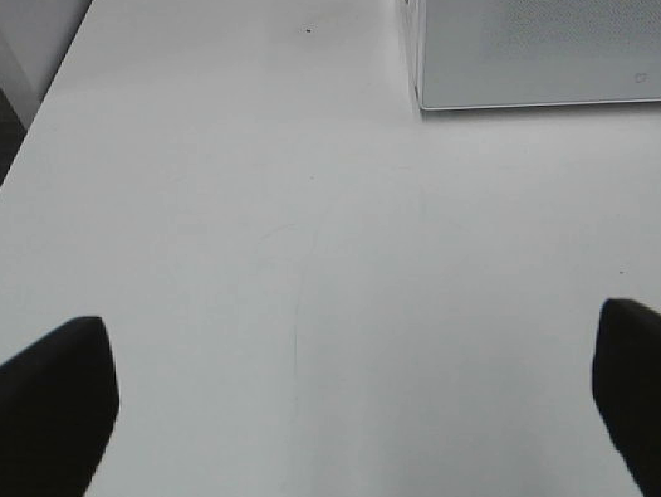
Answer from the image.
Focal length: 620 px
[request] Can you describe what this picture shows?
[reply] It shows a pale, nearly empty tabletop with a few faint marks and dark specks, a grey object with a dotted panel at the top right, and a black gripper finger on each side.
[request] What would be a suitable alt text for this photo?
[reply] A mostly bare white surface with a grey, finely dotted object at its far edge and dark gripper fingers in the foreground.
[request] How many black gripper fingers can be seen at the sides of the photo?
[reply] There are two black gripper fingers.
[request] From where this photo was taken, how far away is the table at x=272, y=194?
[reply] approx. 49.9 centimeters
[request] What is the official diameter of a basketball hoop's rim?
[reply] 18 inches (about 46 cm)
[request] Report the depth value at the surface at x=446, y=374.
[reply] approx. 39.2 centimeters
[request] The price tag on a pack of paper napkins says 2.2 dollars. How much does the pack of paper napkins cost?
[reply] The pack of paper napkins costs 2.2 dollars.
